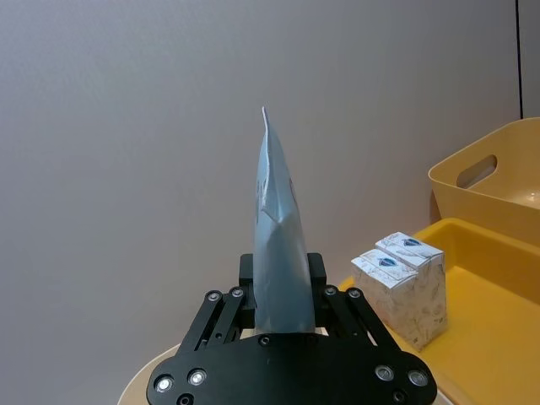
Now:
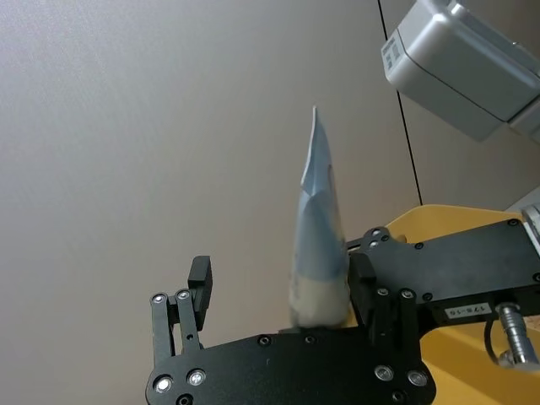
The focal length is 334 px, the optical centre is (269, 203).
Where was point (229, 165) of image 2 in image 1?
[293, 53]
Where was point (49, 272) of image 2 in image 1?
[94, 171]
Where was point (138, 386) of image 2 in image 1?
[192, 300]
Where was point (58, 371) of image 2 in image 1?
[112, 277]
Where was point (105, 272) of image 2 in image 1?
[153, 174]
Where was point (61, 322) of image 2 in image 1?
[110, 227]
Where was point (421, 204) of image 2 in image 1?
[520, 116]
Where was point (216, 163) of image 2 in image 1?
[278, 49]
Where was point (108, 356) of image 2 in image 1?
[160, 267]
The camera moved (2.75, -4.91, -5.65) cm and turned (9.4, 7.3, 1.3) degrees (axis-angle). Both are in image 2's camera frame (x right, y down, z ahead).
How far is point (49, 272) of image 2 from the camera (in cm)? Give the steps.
Same point in image 1: (94, 171)
Lens distortion: small
Without the rotation = (94, 171) rotated by (-9.4, -7.3, -1.3) degrees = (36, 230)
Parallax in y = 230 - 272 = -42 px
Pixels from centre = 230 - 203 = 27 px
Depth = (focal length × move down - pixels from centre × move ahead) / parallax = (334 × (-4.91) - 27 × (-5.65)) / (-42) = (-1639.94 - (-152.55)) / (-42) = -1487.39 / (-42) = 35.4 cm
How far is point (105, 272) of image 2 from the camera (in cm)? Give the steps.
Same point in image 1: (153, 174)
Lens distortion: small
Without the rotation = (153, 174) rotated by (-9.4, -7.3, -1.3) degrees = (103, 232)
Parallax in y = 232 - 272 = -40 px
Pixels from centre = 232 - 203 = 29 px
Depth = (focal length × move down - pixels from centre × move ahead) / parallax = (334 × (-4.91) - 29 × (-5.65)) / (-40) = (-1639.94 - (-163.85)) / (-40) = -1476.09 / (-40) = 36.9 cm
